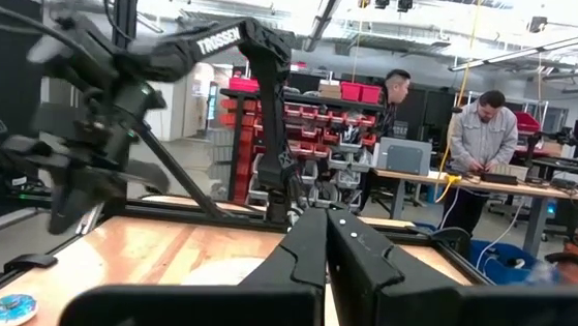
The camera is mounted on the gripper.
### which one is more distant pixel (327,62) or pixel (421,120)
Pixel (327,62).

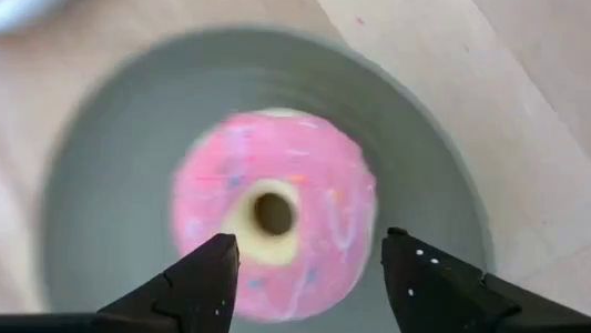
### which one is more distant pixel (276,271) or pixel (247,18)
Pixel (247,18).

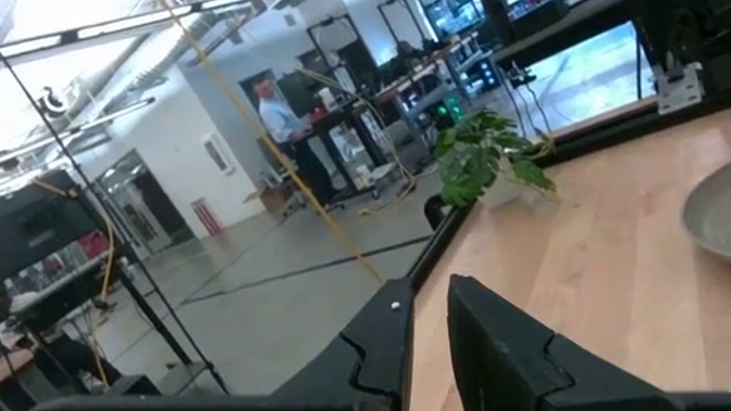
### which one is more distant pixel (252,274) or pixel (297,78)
Pixel (297,78).

